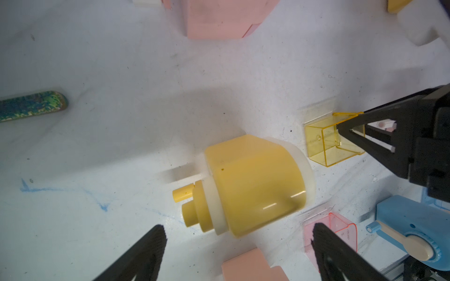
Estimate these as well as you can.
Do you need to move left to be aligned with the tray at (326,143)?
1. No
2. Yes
1
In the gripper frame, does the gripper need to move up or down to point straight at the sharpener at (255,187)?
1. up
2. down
1
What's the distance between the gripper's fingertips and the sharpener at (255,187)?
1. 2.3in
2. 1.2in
2
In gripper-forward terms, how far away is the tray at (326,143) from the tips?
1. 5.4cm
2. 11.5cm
2
